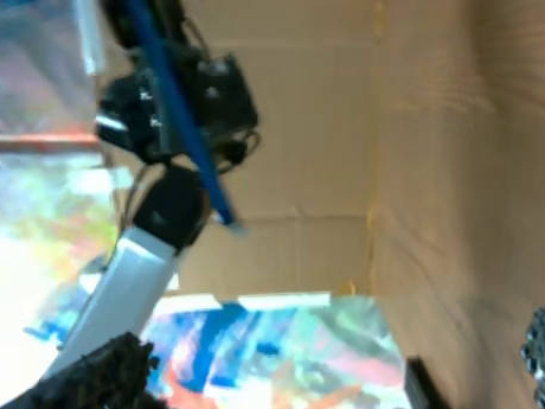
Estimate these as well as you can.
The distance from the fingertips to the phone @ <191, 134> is 21.8 centimetres.
